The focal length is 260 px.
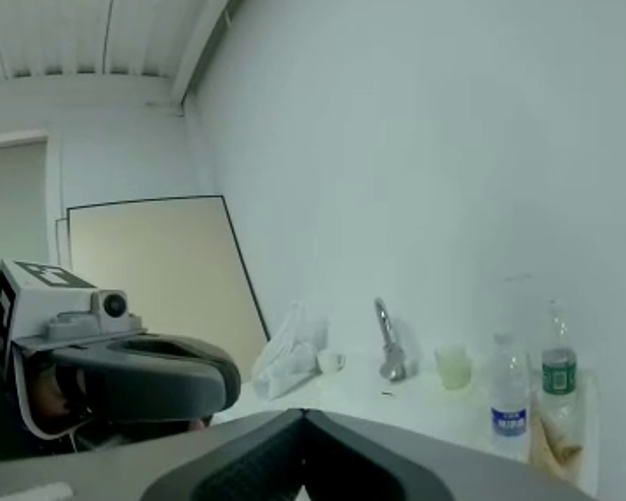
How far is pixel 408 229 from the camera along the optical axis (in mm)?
707

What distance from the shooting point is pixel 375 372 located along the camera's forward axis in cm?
78.5

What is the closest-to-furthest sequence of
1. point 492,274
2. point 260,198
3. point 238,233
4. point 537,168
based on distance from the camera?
point 537,168 < point 492,274 < point 260,198 < point 238,233

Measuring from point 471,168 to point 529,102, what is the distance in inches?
7.78

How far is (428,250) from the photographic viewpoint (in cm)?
66.9

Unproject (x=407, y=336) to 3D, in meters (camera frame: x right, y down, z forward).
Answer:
(0.286, 0.254, 0.739)

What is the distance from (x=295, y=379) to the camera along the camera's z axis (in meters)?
0.838

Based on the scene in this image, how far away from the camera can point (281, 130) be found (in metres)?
1.088

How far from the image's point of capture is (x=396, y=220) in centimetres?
73.5

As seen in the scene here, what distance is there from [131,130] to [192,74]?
0.586 meters

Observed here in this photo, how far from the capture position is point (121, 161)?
1.496 meters

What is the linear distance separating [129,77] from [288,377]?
7.608ft

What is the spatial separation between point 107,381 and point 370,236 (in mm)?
774

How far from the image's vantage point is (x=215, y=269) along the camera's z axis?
4.525 feet

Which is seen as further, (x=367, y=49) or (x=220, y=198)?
(x=220, y=198)

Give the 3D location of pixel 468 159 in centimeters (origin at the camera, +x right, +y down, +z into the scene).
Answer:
(36.5, -22.2, 56.5)

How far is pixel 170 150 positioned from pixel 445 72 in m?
1.776

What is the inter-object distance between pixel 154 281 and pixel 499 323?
139.0cm

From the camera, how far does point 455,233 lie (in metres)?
0.608

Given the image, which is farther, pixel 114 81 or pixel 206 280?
pixel 114 81

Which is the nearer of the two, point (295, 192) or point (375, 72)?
point (375, 72)

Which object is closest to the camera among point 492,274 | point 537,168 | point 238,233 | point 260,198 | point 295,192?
point 537,168

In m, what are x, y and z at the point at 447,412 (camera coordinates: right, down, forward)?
(0.316, 0.371, 0.503)
